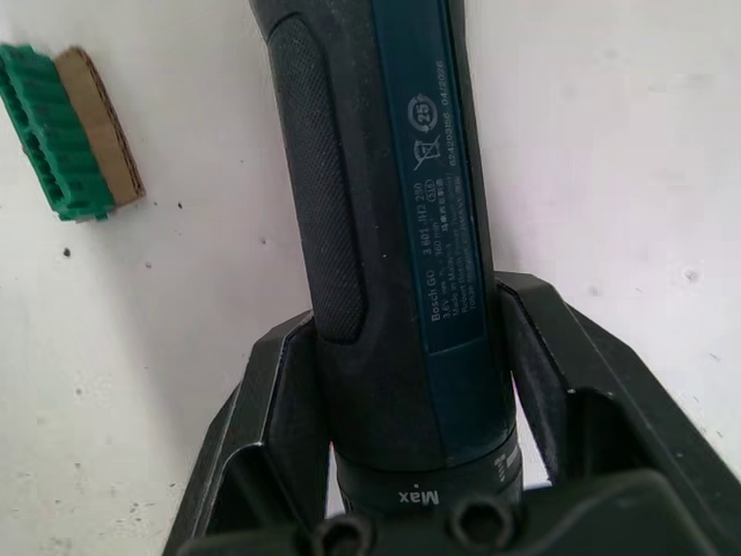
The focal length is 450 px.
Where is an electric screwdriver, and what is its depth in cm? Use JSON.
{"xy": [372, 78], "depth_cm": 6.9}
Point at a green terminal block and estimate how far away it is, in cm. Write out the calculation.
Pixel: (50, 130)
Edge pixels: (13, 46), (87, 218)
Size in pixels = √((87 - 13)² + (218 - 46)²) = 187 px
Physical size ≈ 4.5 cm
Depth = focal length × physical size / size in pixels = 450 × 4.5 / 187 = 10.8 cm
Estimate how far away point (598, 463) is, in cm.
6.2
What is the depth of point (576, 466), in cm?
6.4
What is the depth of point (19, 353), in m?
0.146
